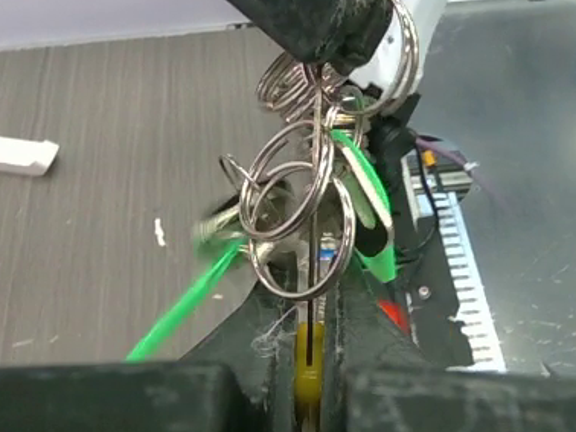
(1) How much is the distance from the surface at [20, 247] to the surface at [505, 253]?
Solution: Just about 453 millimetres.
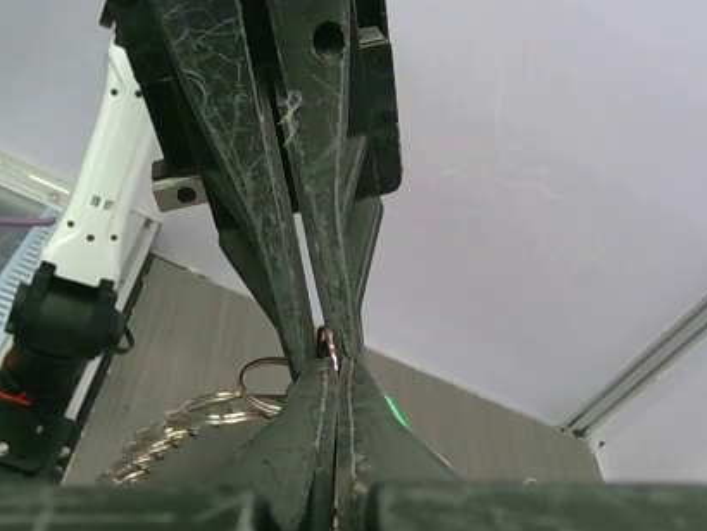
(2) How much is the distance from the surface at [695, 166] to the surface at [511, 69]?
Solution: Just about 268 millimetres.
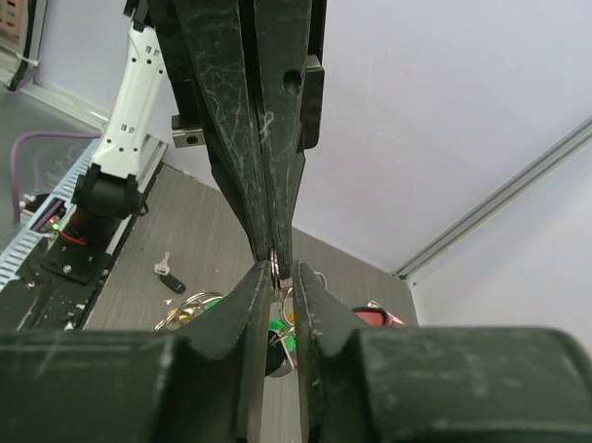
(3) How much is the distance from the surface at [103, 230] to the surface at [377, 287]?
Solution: Just about 653 millimetres.
